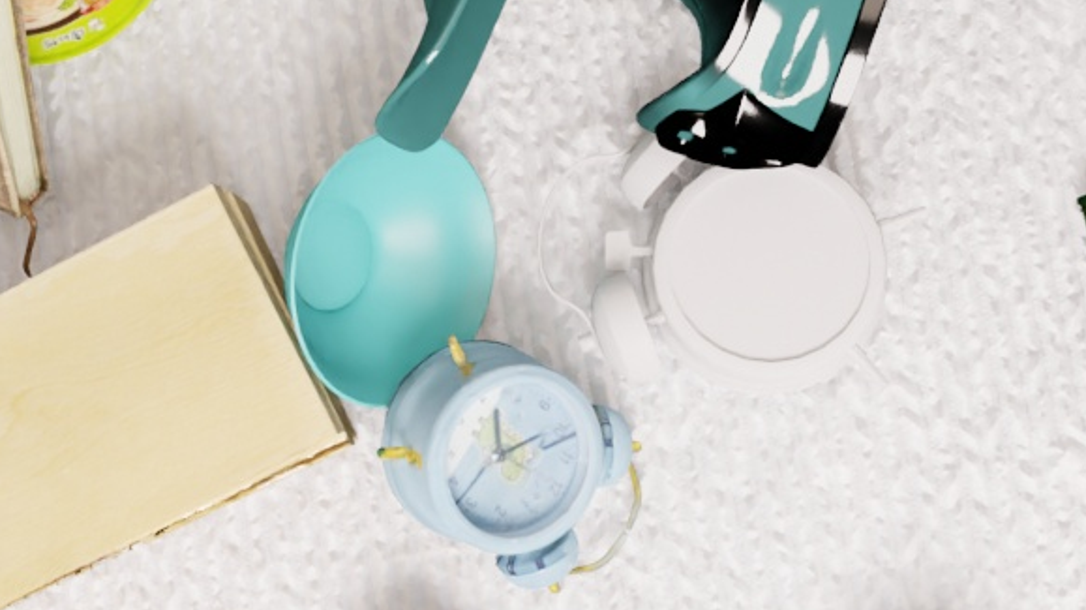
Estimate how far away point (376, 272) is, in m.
0.735
